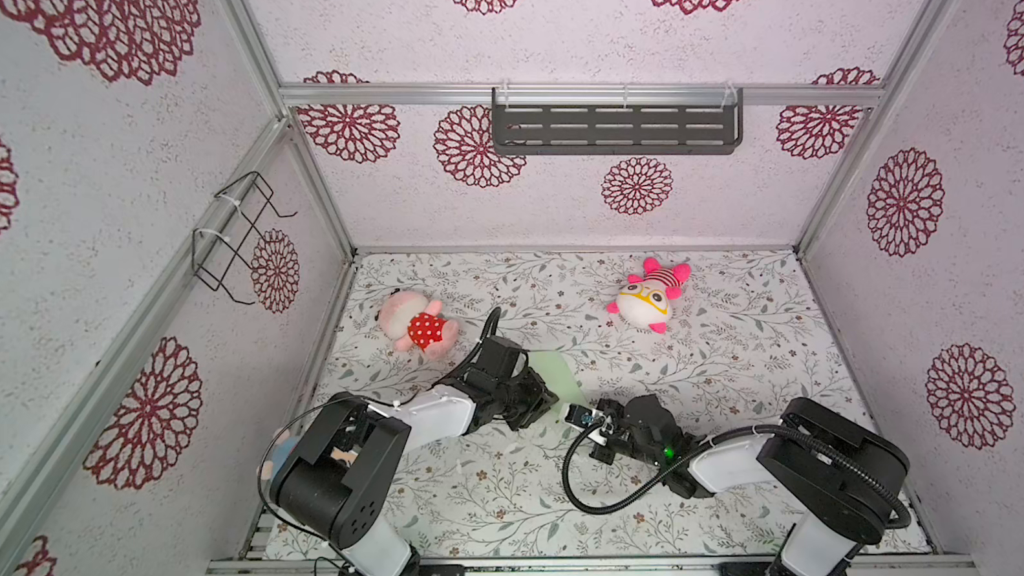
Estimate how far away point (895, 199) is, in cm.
96.5
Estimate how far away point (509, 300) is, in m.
1.14
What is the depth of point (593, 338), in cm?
107.4
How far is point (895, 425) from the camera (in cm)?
96.3
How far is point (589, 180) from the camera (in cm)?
113.6
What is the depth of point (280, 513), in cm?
83.7
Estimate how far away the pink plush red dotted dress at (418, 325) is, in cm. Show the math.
Opposite edges: (409, 353), (428, 297)
Actual size ≈ 12.5 cm
Size in pixels = √((428 − 409)² + (353 − 297)²) = 59 px
Focal length ≈ 480 px
Distance = focal length × actual size / size in pixels = 480 × 12.5 / 59 = 101.7 cm
